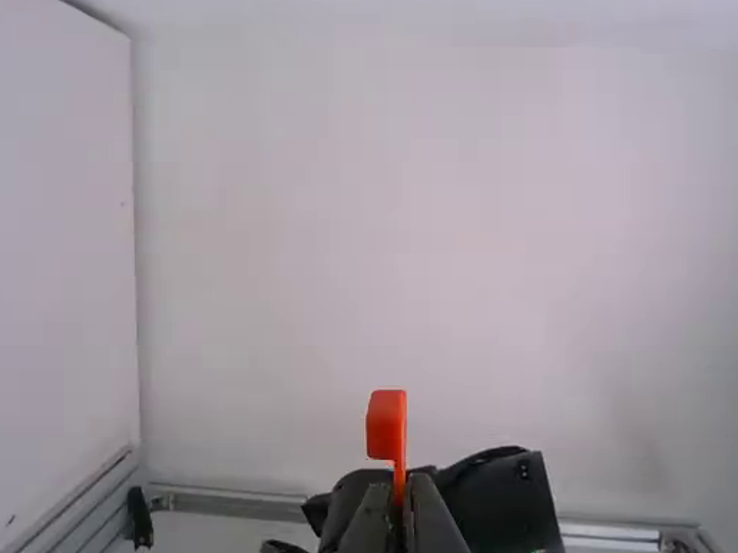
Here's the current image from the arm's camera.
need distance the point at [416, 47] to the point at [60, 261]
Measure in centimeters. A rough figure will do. Measured in 3D, the distance from the point at [416, 47] to the point at [60, 261] is 60 centimeters.
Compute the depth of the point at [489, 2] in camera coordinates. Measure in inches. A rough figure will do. The point at [489, 2] appears at a camera distance of 28 inches.
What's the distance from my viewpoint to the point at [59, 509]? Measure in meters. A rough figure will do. The distance from the camera to the point at [59, 509] is 0.77 meters.
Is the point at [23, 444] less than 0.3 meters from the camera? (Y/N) N
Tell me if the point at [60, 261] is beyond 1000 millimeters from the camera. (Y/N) N
